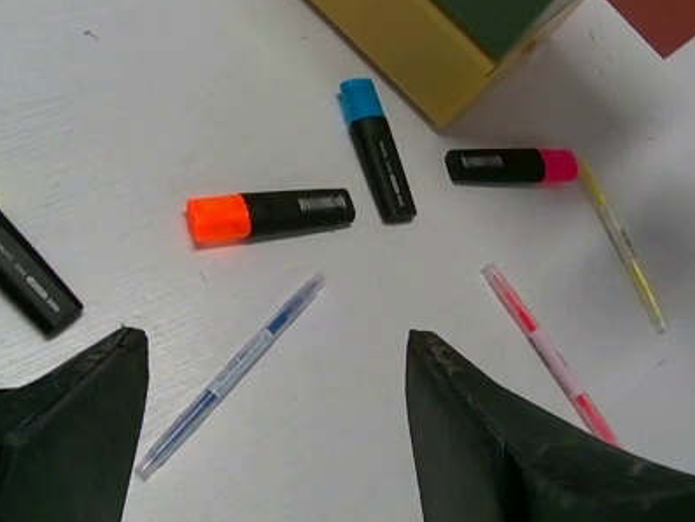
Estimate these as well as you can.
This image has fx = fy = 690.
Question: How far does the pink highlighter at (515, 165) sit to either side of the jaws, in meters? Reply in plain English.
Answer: From here, 0.159 metres right.

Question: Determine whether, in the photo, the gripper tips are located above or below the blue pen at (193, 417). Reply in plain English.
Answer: The gripper tips appear above the blue pen at (193, 417) in the photo.

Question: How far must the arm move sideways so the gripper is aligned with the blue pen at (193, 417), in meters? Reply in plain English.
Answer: Something like 0.049 metres left.

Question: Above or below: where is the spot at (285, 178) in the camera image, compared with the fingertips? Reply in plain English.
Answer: The spot at (285, 178) appears above the fingertips in the camera image.

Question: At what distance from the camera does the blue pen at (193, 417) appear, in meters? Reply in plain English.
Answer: The depth is 0.355 metres.

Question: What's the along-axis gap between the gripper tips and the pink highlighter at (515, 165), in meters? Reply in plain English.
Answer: 0.289 metres ahead.

